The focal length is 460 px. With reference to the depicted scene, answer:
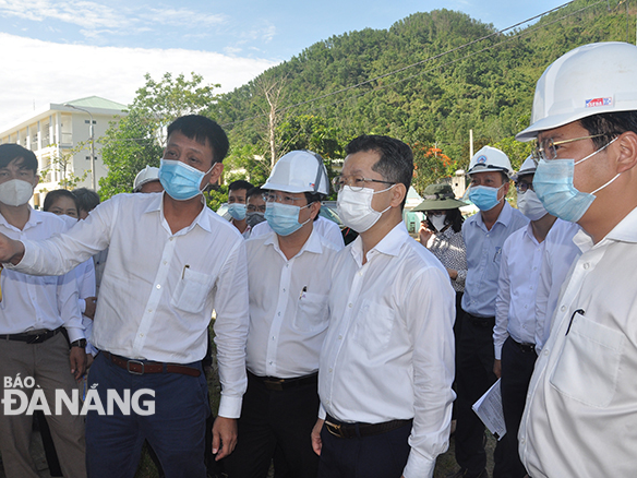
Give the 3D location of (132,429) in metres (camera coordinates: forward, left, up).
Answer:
(2.45, 0.98, -1.01)

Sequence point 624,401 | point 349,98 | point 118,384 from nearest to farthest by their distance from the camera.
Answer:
point 624,401
point 118,384
point 349,98

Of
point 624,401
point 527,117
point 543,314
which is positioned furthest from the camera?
point 527,117

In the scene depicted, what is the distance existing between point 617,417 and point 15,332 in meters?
3.42

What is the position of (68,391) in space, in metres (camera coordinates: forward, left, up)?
(3.28, 1.78, -1.08)

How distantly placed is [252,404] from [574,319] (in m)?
2.02

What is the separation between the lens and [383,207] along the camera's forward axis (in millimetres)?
2301

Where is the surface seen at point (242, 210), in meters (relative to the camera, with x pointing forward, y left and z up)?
(6.08, 0.99, 0.38)

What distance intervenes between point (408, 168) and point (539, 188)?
32.7 inches

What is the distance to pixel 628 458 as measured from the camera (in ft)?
4.11

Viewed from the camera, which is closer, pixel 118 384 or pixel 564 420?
pixel 564 420

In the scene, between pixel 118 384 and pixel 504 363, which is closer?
pixel 118 384

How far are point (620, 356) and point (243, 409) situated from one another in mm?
2194

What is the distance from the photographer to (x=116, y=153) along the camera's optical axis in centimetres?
2445

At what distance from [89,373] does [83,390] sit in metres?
1.10

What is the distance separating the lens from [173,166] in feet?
8.44

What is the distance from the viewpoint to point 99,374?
8.13 ft

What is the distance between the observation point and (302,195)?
3.18 metres

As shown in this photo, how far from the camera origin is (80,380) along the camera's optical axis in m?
3.49

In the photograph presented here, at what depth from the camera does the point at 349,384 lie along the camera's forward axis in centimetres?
207

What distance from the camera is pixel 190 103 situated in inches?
1018

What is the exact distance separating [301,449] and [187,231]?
4.79ft

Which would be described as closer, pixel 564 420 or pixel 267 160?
pixel 564 420
